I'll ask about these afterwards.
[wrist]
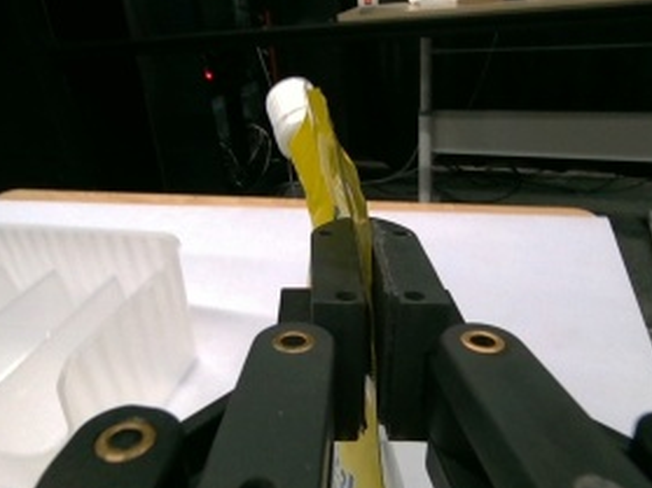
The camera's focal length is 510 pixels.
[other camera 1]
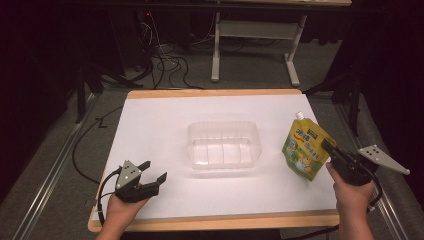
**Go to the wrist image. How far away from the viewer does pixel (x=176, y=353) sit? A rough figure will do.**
1ft.

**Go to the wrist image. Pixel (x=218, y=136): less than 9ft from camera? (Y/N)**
Y.

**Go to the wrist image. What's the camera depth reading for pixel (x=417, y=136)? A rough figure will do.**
7ft.

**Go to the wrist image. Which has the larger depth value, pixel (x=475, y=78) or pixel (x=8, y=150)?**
Pixel (x=475, y=78).

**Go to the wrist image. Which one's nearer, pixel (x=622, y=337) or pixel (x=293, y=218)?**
Pixel (x=622, y=337).

